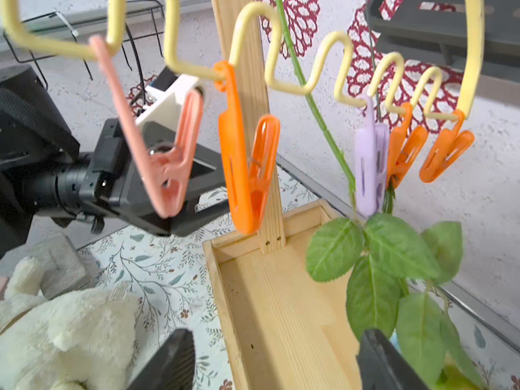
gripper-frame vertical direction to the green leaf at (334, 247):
down
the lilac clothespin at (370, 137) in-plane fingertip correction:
0.06 metres to the right, 0.02 metres up
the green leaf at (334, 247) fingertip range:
0.14 metres
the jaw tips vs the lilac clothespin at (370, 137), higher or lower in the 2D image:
lower
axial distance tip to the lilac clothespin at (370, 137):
0.13 metres
